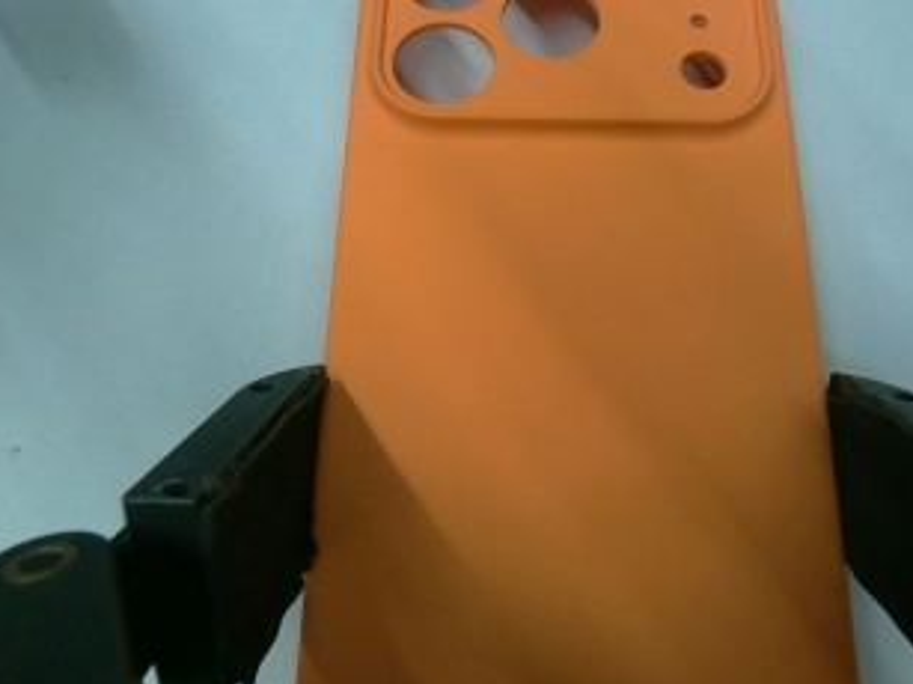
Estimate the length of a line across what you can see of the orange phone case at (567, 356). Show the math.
Physical size ≈ 6.5 cm
Endpoints: (328, 356), (819, 356)
Size in the image = 819 − 328 = 491 px
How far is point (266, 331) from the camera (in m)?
0.113
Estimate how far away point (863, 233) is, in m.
0.114
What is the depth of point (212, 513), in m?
0.057
